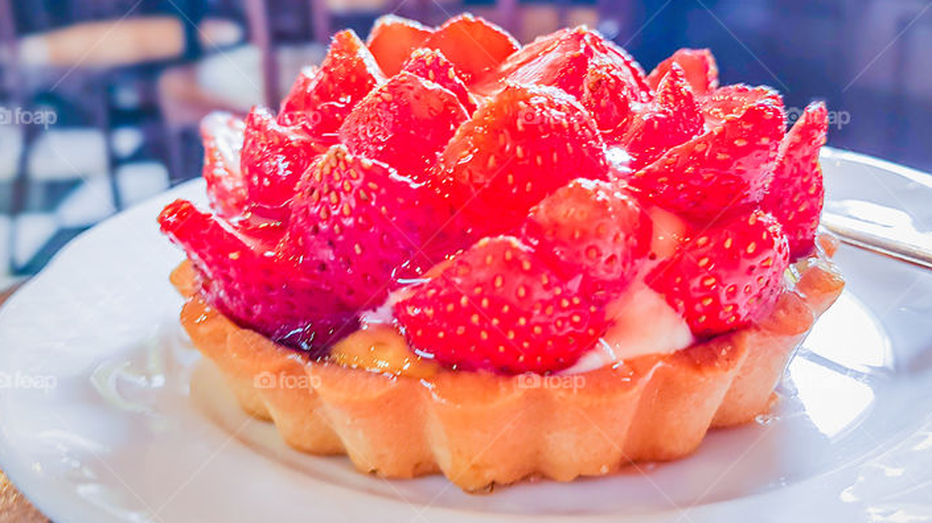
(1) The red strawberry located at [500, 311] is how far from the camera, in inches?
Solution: 8.6 in
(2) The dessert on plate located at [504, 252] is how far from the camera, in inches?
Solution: 8.5 in
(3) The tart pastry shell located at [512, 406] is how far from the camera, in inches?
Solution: 8.6 in
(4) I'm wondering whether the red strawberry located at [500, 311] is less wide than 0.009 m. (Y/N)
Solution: N
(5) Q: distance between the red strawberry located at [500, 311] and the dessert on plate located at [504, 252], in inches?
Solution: 0.3 in
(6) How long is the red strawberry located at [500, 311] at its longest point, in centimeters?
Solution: 3.0 cm
